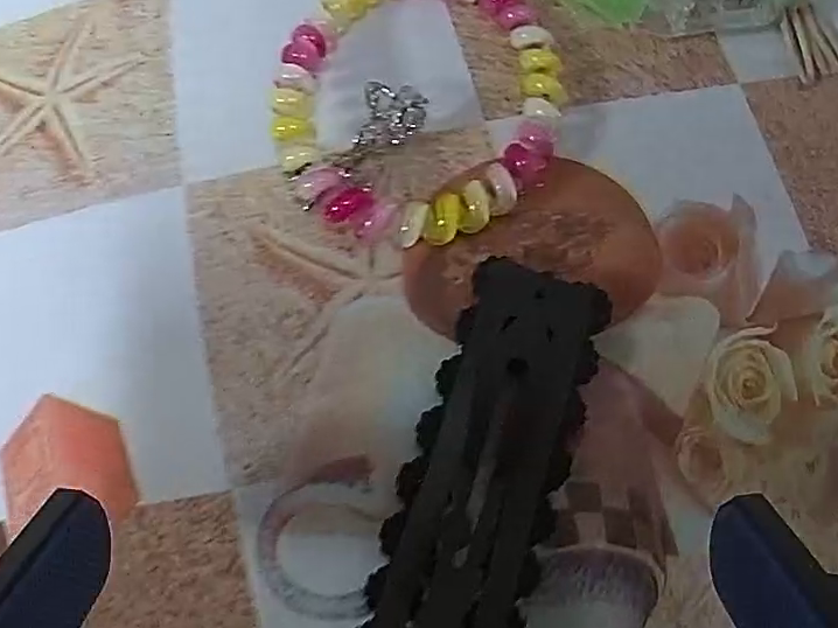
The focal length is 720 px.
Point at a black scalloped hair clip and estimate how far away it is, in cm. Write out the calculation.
Location: (491, 458)
Edge pixels: (411, 459), (551, 502)
Span in the image = √((551 - 411)² + (502 - 459)²) = 146 px
Physical span ≈ 2.6 cm
Depth = focal length × physical span / span in the image = 720 × 2.6 / 146 = 12.8 cm
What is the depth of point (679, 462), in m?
0.130
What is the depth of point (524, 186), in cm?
14.6
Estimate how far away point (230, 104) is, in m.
0.153
